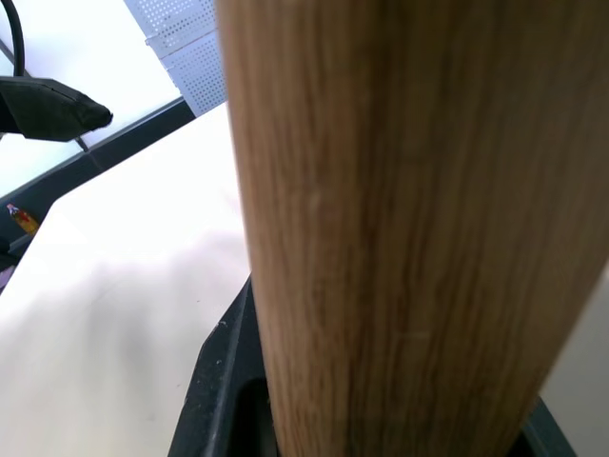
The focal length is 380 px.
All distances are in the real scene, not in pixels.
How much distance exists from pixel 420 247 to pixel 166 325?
0.198m

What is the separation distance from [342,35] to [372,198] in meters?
0.015

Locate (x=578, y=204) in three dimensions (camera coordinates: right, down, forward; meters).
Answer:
(0.028, -0.002, 0.038)

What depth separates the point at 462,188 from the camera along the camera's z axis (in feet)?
0.121

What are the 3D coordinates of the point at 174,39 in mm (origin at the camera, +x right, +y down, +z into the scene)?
(-267, -403, 795)

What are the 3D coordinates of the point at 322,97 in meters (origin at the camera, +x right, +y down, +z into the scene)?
(0.002, -0.012, 0.035)

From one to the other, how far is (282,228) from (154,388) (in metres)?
0.168

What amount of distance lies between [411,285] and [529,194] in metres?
0.015

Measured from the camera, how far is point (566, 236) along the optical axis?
0.039 meters

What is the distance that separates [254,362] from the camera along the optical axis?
61mm

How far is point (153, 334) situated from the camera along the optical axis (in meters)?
0.209

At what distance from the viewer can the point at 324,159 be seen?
37 millimetres

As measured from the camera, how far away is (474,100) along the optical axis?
3.3 centimetres

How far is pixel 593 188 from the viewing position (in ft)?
0.121

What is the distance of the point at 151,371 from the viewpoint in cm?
18.7

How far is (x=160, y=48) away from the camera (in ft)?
2.619

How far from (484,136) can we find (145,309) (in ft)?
0.765
